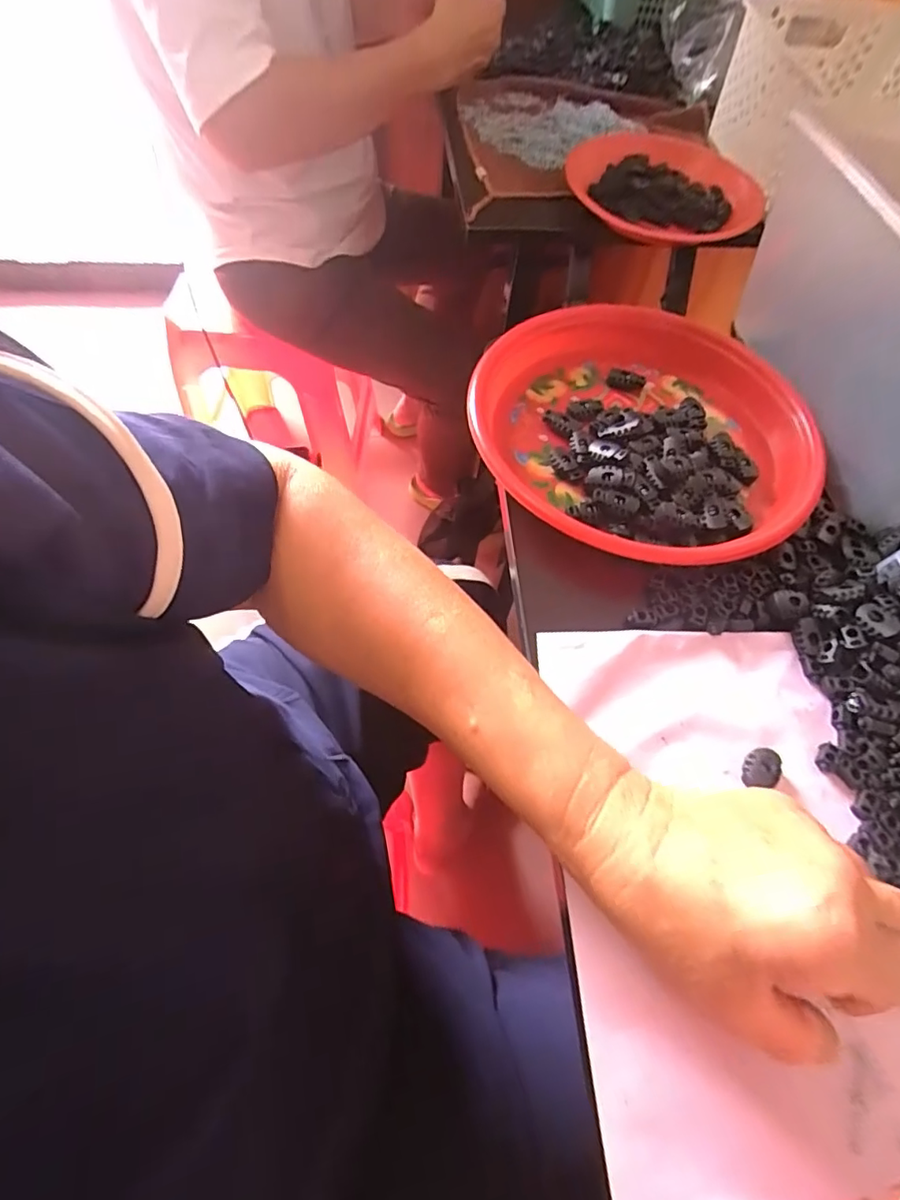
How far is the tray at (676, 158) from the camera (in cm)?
55.1
